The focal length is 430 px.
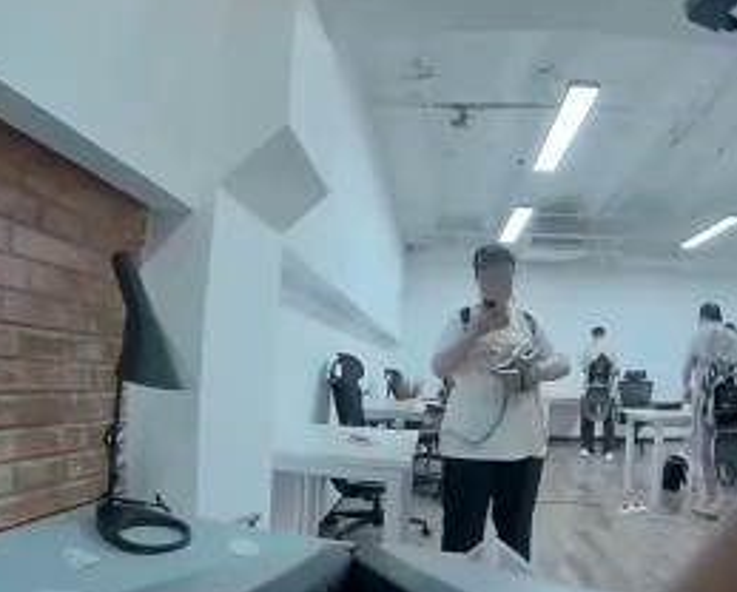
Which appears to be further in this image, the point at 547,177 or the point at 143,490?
the point at 547,177

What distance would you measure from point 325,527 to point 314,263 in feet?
5.881

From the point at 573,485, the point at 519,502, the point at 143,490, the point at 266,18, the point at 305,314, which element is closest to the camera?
the point at 143,490

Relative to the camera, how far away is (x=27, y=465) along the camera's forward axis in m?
0.599

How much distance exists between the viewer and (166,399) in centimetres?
88.2

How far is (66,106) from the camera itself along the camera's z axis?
56.1 cm

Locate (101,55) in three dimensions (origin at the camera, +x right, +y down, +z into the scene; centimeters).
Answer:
(-45.1, -42.1, 61.7)

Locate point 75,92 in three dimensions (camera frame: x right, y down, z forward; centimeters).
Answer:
(-46.1, -33.3, 57.4)

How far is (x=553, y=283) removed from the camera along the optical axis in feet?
16.113

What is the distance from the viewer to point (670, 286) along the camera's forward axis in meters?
4.705

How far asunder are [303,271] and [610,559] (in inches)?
93.42

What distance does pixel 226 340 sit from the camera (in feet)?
3.235

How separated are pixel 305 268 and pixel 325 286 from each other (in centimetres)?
32.9

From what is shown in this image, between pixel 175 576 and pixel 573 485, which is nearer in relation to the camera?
pixel 175 576

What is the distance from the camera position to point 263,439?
114.5cm

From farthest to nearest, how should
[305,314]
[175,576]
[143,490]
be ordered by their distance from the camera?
[305,314], [143,490], [175,576]

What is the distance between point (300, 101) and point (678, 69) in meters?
2.903

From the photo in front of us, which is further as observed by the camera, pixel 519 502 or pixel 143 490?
pixel 519 502

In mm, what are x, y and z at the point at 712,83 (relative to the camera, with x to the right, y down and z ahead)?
(2469, -1563, 2494)

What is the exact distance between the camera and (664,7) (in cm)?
103.9

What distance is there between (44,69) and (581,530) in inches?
135.67

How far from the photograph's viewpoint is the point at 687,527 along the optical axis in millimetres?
2441

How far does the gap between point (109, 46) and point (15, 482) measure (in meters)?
0.781
